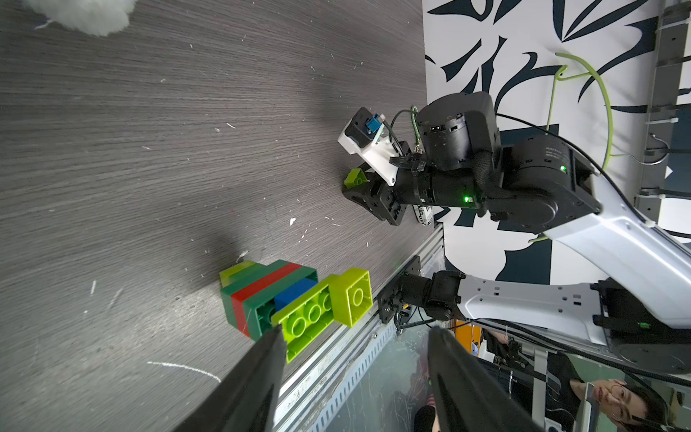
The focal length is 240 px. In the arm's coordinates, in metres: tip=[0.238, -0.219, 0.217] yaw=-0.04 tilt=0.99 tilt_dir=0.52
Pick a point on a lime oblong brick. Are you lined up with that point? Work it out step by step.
Lime oblong brick: pixel (306, 317)
Going straight down, the gripper lands at: (175, 267)
Offset right in the picture ≈ 0.045 m
Offset up in the picture ≈ -0.025 m
Picture right, in the arm's axes = (cos(yaw), sin(yaw)) = (cos(-0.04), sin(-0.04)) = (0.999, -0.040)
Picture up, in the arm's axes = (-sin(yaw), cos(yaw)) = (0.040, 0.999)
Move = offset right × picture right + offset up × picture up = 0.045 × (0.999, -0.040) + (-0.025) × (0.040, 0.999) = (0.044, -0.027) m
New position = tip + move = (0.238, -0.219) + (0.044, -0.027) = (0.282, -0.246) m
Distance to move = √(0.044² + (-0.027)²) = 0.052 m
Lined up (within 0.02 m)? 0.052 ≥ 0.02, so no
